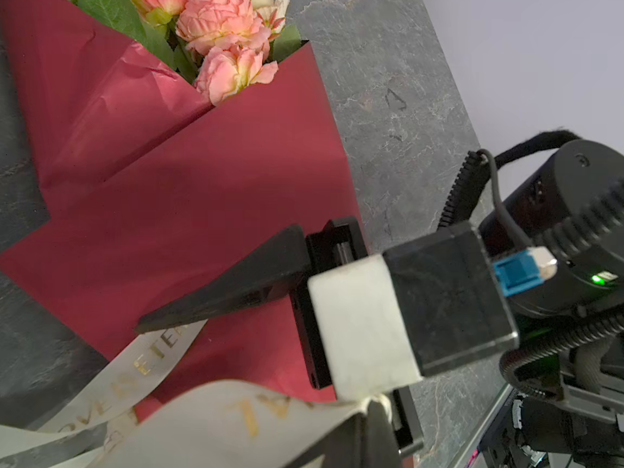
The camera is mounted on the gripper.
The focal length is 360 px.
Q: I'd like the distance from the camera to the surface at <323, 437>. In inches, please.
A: 3.3in.
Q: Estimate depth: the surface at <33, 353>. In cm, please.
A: Estimated at 22.4cm.
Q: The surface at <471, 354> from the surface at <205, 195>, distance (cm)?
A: I get 21.2cm.
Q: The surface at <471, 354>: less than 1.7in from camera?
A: no
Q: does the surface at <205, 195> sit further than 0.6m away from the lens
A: no
